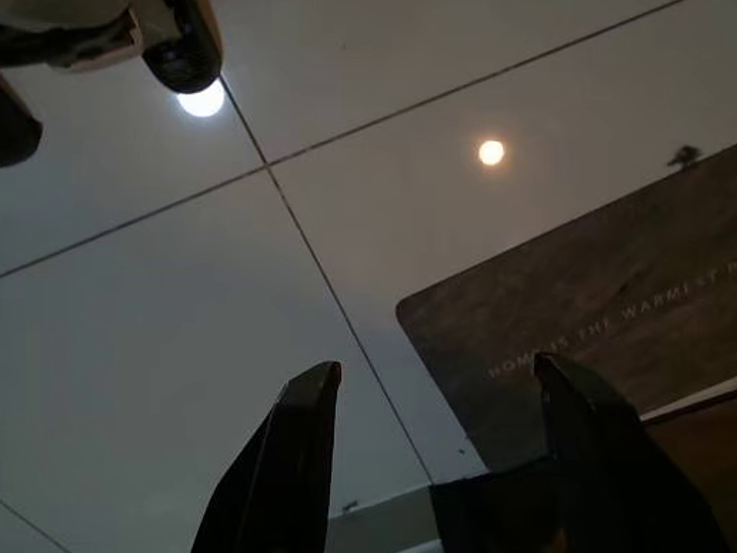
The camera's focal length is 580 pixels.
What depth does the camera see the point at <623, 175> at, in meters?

0.673 m

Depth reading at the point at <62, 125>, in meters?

0.592 m

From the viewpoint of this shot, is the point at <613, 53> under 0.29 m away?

No

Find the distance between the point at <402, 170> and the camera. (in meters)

0.650 m

